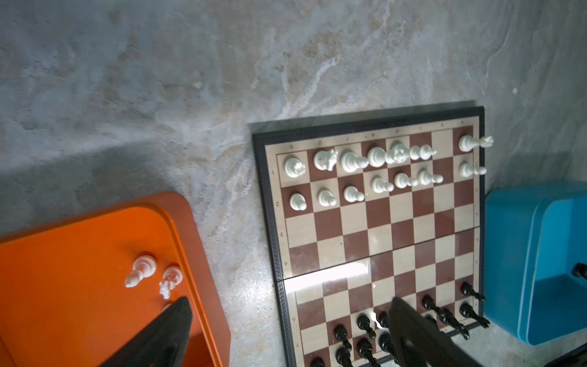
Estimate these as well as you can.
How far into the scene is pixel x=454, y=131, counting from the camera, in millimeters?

251

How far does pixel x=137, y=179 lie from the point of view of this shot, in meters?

0.196

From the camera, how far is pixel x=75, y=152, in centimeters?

18.3

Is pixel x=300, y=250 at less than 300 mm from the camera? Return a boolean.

true

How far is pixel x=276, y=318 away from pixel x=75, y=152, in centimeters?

25.4

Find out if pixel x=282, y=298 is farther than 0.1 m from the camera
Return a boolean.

true

